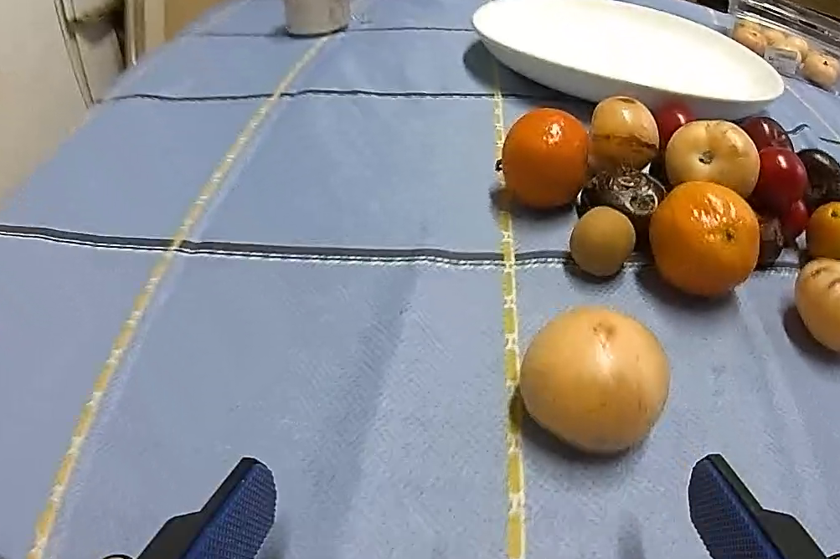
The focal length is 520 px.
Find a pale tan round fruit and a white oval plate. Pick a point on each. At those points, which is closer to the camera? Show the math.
Pale tan round fruit: at (595, 371), depth: about 14.0 cm
White oval plate: at (590, 49), depth: about 40.8 cm
Compare the depths: 14.0 < 40.8
Closer to the camera: pale tan round fruit
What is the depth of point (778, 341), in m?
0.197
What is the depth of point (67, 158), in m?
0.255
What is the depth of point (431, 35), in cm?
42.2
